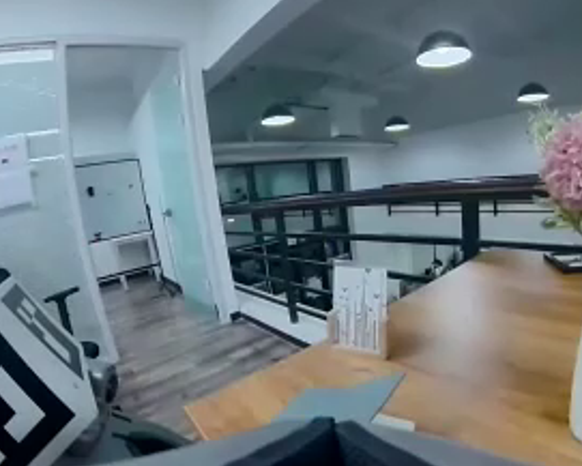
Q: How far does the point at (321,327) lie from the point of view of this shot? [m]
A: Maybe 2.17 m.
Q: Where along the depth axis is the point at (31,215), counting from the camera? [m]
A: Somewhere near 1.97 m.
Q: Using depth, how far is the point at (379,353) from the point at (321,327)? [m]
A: Estimated: 1.78 m.
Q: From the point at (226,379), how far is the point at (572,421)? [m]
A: I'd say 1.97 m.
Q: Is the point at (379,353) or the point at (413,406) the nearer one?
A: The point at (413,406) is nearer.
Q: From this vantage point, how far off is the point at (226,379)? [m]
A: 1.92 m from the camera.
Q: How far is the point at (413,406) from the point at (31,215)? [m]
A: Around 2.56 m.
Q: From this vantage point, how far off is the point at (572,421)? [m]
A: Its depth is about 0.22 m.
